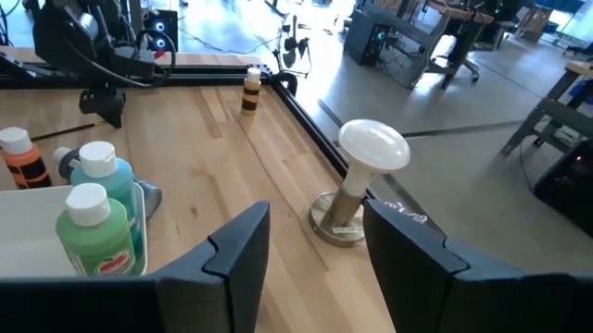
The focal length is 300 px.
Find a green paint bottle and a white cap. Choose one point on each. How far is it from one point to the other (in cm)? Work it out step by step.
Green paint bottle: pixel (94, 223), depth ≈ 23.0 cm
White cap: pixel (87, 203), depth ≈ 22.3 cm
Gap in the image plane ≈ 1.6 cm
Depth gap = 23.0 - 22.3 = 0.7 cm
Straight-line distance = √(gap in the image plane² + depth gap²) = √(1.6² + 0.7²) = 1.7 cm
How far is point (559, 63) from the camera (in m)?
5.108
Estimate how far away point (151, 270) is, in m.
0.363
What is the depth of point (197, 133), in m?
0.580
